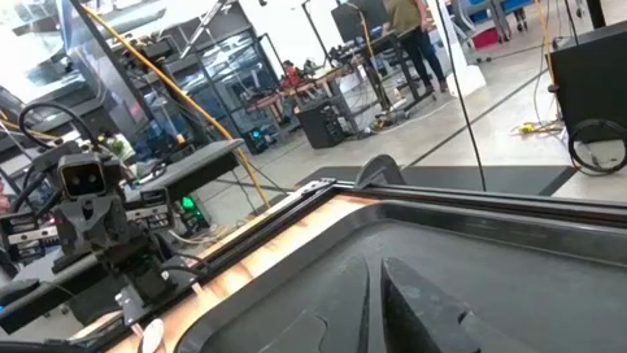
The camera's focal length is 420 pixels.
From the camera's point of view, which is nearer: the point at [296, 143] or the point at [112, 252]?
The point at [112, 252], by the look of it.
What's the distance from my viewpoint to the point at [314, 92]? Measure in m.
Roughly 5.25 m from the viewpoint.
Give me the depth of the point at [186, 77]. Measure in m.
Roughly 5.23 m from the viewpoint.
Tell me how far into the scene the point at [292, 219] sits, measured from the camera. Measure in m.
Roughly 0.79 m.
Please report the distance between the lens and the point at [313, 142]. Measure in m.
Somewhere near 5.15 m.
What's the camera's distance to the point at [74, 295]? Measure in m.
1.05 m, roughly.
